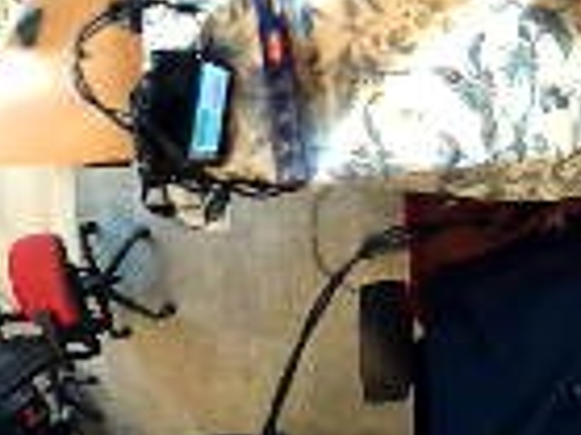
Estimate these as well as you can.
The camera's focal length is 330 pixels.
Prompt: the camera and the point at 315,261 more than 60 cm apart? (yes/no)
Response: yes

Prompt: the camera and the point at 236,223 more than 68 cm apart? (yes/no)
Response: yes

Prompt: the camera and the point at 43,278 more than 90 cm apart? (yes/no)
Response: yes

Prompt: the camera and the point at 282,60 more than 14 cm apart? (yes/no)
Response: yes

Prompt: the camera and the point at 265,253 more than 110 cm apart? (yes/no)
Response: yes

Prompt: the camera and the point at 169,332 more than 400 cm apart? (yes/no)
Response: no

